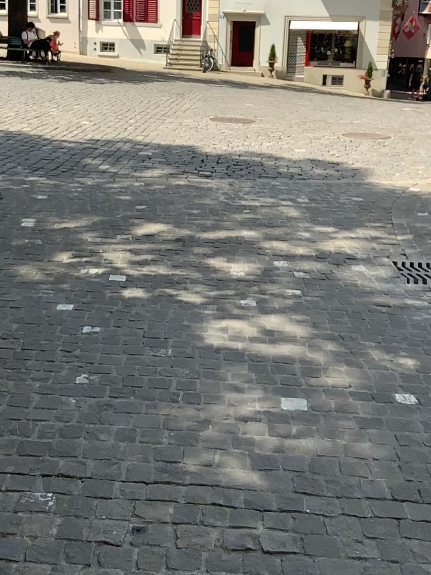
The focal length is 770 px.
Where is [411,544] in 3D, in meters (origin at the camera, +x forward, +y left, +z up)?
(2.29, -0.57, -0.74)

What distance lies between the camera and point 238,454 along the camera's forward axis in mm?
2719

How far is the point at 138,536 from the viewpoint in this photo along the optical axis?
7.38 feet

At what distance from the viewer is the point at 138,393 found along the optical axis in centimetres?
313

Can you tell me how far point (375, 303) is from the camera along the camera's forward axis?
4.42 m

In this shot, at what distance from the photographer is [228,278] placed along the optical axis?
4703mm

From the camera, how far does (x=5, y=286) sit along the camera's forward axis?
167 inches

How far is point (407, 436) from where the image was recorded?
115 inches

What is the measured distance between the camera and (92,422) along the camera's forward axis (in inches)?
113

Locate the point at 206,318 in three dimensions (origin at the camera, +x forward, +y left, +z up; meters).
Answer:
(4.03, 0.05, -0.16)

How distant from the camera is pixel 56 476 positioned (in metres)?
2.51

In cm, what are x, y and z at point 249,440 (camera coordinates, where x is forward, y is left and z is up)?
(282, -12, -55)
